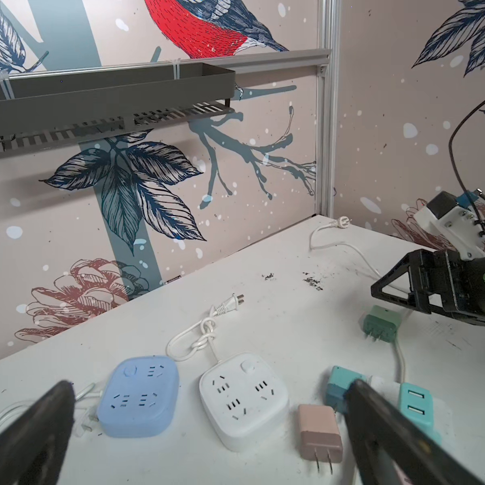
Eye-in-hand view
[request] The plug near (319, 430) or the blue socket block near (135, 411), which one's closer?
A. the plug
B. the blue socket block
[reply] A
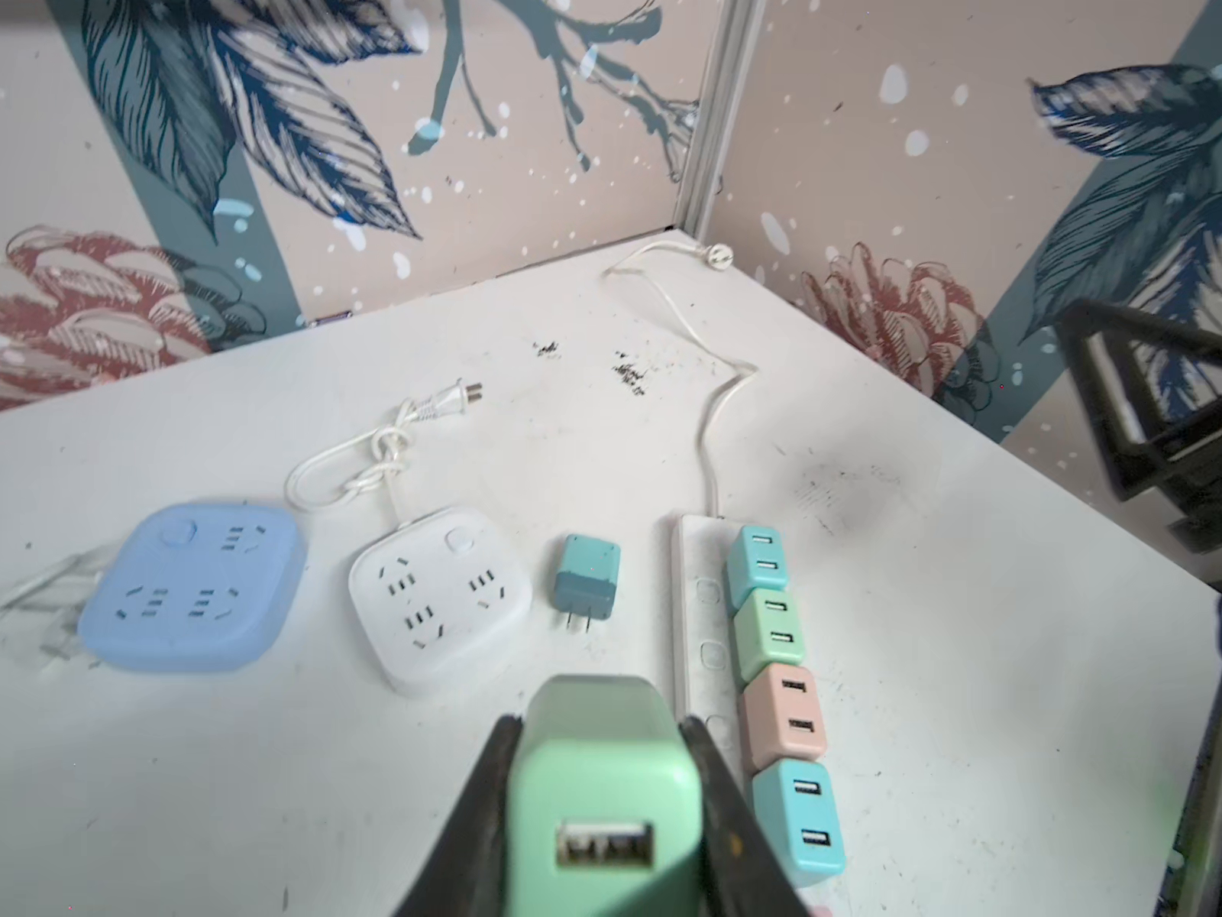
[request] The green plug near (602, 829) or the teal plug near (587, 575), which one's closer?
A. the teal plug
B. the green plug
[reply] B
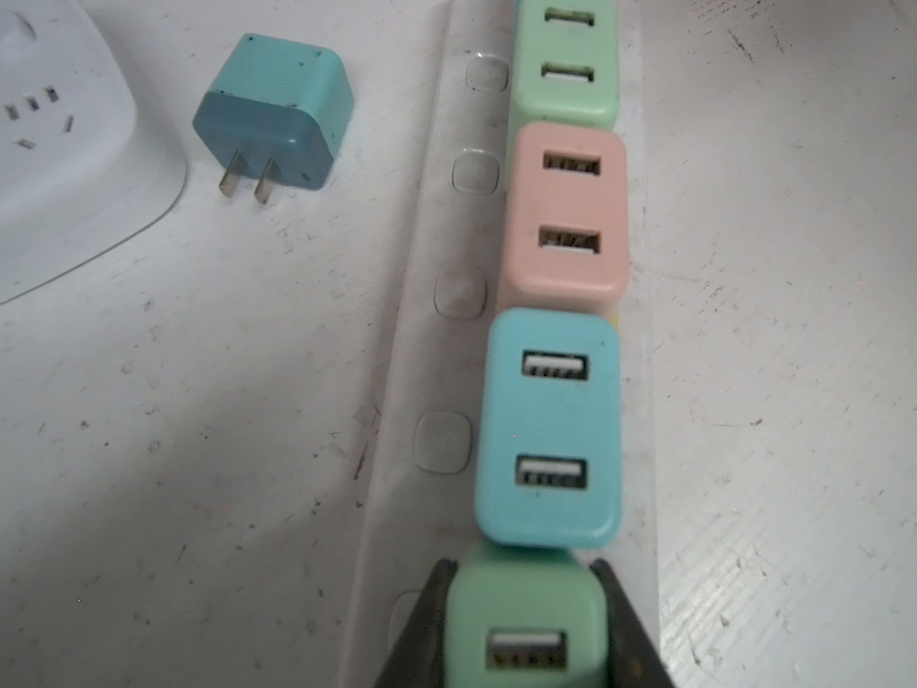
[request] The blue socket block near (549, 425) or the teal charger near (271, 119), which one's closer?
A. the teal charger
B. the blue socket block
[reply] B
